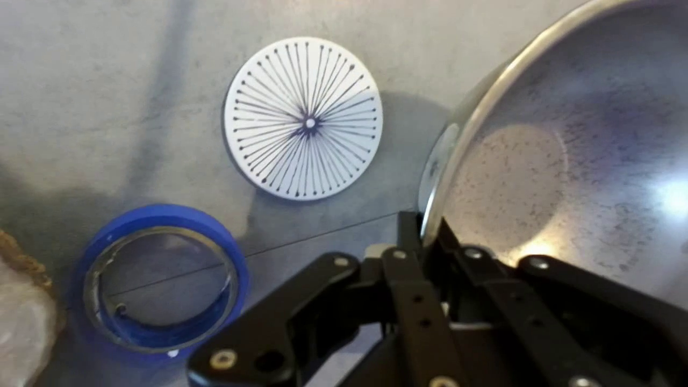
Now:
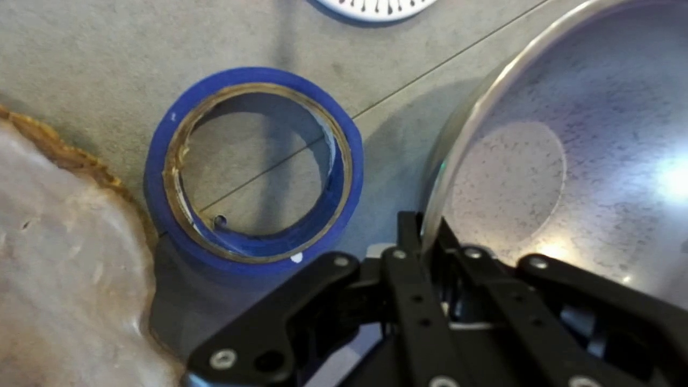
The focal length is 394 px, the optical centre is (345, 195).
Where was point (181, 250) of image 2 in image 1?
[81, 324]
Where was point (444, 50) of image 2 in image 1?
[333, 222]
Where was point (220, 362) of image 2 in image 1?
on the gripper
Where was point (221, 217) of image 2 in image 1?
[123, 307]
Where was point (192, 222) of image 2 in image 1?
[97, 311]
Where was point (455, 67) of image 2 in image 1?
[339, 235]
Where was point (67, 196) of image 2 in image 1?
[5, 283]
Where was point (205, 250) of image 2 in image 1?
[99, 333]
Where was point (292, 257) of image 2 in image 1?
[170, 351]
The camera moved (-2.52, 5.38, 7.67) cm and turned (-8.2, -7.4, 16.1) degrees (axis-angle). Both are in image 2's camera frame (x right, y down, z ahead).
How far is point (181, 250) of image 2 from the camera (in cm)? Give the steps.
Match in image 1: (81, 324)
Lens distortion: small
Corrected for the turn = (81, 324) rotated by (8.2, 7.4, -16.1) degrees = (191, 312)
Disparity in y = 312 - 250 = 62 px
Pixels from centre = 312 - 195 = 117 px
Depth = (focal length × move down - pixels from centre × move ahead) / disparity = (394 × 5.38 - 117 × 7.67) / 62 = (2119.72 - 897.39) / 62 = 1222.33 / 62 = 19.7 cm
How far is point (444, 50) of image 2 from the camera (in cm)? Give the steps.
Match in image 1: (333, 222)
Lens distortion: small
Corrected for the turn = (333, 222) rotated by (8.2, 7.4, -16.1) degrees = (384, 161)
Disparity in y = 161 - 50 = 111 px
Pixels from centre = 161 - 195 = -34 px
Depth = (focal length × move down - pixels from centre × move ahead) / disparity = (394 × 5.38 - (-34) × 7.67) / 111 = (2119.72 - (-260.78)) / 111 = 2380.5 / 111 = 21.4 cm
